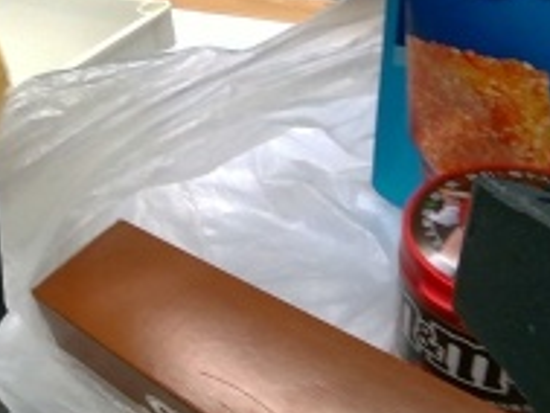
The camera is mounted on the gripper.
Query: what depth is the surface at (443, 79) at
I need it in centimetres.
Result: 24 centimetres.
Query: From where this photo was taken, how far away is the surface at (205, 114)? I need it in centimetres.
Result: 28 centimetres.
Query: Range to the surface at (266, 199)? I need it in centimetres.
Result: 33 centimetres.
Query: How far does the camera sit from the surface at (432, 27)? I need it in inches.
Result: 9 inches.
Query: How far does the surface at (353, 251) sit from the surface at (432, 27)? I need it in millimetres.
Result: 108 millimetres.
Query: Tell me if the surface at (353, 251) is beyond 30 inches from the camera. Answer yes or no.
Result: No.
